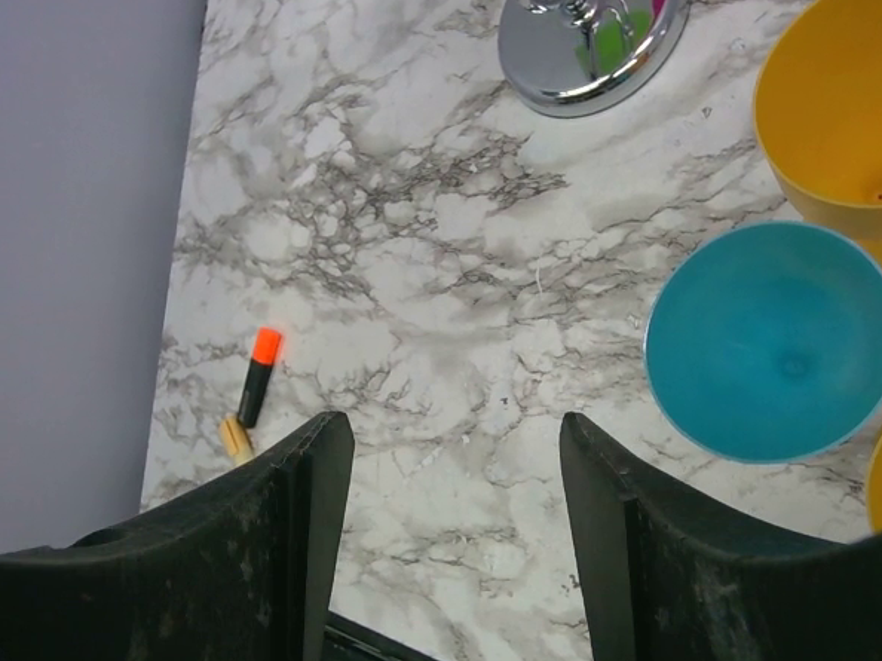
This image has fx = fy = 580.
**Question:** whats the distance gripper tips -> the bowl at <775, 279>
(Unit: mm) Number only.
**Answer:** 159

